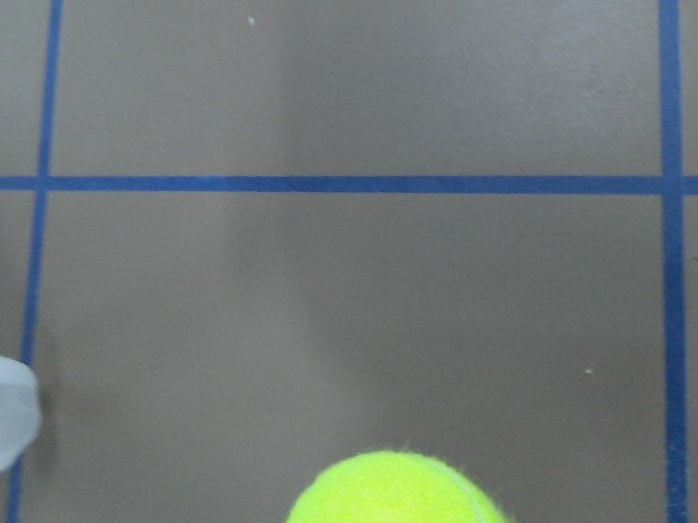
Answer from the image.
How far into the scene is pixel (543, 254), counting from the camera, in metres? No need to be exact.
About 0.29 metres.
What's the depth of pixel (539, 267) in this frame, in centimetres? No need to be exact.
About 29 centimetres.
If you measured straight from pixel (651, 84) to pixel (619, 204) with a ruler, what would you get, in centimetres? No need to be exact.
About 7 centimetres.
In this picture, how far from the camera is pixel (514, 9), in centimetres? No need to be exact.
About 31 centimetres.
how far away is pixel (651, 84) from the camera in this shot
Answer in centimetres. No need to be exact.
About 29 centimetres.
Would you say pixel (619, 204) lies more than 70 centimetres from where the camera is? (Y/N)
N.
